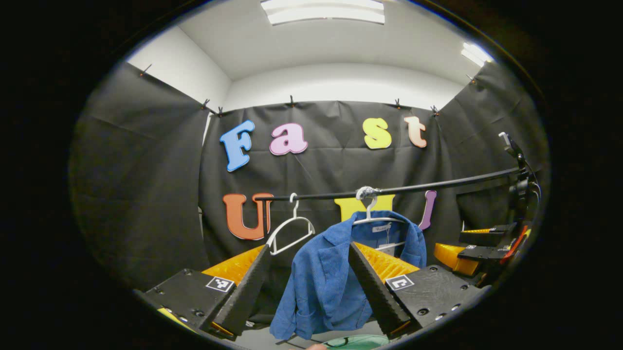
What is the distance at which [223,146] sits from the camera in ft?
2.90

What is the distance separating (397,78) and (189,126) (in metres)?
2.71

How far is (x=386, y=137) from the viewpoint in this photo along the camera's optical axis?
81.6cm

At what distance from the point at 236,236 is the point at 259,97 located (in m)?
2.12

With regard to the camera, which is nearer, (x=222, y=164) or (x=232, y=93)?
(x=222, y=164)

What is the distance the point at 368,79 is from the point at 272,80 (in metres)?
1.48

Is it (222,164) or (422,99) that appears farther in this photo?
(422,99)

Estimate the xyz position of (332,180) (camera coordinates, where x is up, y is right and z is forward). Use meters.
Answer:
(-0.011, 0.107, 0.787)

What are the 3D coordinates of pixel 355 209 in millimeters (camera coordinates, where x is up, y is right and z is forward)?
(-175, 217, 735)

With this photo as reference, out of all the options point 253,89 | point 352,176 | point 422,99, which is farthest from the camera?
point 253,89

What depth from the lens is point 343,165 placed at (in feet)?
2.65

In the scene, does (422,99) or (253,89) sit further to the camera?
(253,89)

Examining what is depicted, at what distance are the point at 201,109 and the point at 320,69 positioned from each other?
199.8 centimetres

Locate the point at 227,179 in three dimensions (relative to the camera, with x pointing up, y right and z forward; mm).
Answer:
(-9, -487, 809)

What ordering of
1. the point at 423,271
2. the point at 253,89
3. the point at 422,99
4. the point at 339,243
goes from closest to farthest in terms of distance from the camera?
1. the point at 423,271
2. the point at 339,243
3. the point at 422,99
4. the point at 253,89

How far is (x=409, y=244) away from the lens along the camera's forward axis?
30.0 centimetres

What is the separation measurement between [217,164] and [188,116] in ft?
1.49

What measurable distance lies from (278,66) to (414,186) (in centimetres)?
296.3

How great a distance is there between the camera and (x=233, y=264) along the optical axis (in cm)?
9.0

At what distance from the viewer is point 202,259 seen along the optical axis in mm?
571

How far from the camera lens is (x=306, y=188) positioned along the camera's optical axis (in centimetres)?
78.2

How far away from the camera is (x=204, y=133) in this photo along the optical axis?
856 millimetres

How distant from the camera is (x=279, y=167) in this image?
82.3 cm
